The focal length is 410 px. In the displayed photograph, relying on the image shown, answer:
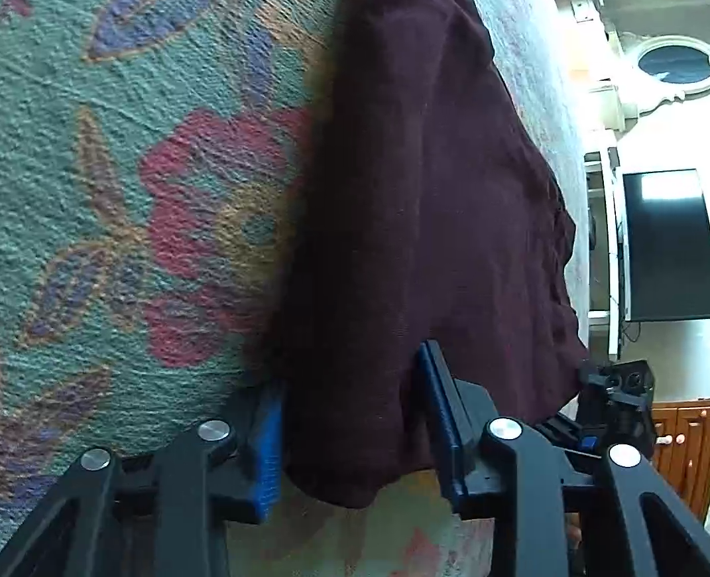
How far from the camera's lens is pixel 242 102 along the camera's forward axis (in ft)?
0.317

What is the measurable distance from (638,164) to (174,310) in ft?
8.185

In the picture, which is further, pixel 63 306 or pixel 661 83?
pixel 661 83

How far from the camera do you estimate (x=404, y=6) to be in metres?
0.121

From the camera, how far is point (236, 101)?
0.095 meters

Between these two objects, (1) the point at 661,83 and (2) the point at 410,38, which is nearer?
(2) the point at 410,38

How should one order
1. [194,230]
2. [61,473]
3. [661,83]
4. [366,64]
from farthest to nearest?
1. [661,83]
2. [366,64]
3. [194,230]
4. [61,473]

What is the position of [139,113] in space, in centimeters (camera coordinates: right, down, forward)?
(-4.7, -3.7, 7.2)

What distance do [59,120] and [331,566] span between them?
0.158 m

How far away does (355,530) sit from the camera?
13.7cm

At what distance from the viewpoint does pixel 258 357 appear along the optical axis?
10.5cm

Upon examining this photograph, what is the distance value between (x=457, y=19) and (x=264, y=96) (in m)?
0.108

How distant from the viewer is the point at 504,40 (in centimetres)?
32.1

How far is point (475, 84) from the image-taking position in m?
0.174

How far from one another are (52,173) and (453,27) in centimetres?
16.4

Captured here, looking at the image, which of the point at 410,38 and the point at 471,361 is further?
the point at 471,361

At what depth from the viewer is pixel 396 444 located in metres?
0.107

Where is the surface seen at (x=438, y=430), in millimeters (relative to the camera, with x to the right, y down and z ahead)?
(20, 34, 91)

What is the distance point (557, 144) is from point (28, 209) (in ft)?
1.974

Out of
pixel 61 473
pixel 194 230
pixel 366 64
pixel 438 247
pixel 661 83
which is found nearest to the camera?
pixel 61 473

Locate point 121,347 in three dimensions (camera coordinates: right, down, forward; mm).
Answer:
(-48, 13, 73)

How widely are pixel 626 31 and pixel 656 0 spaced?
1.495 feet

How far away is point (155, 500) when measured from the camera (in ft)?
0.213
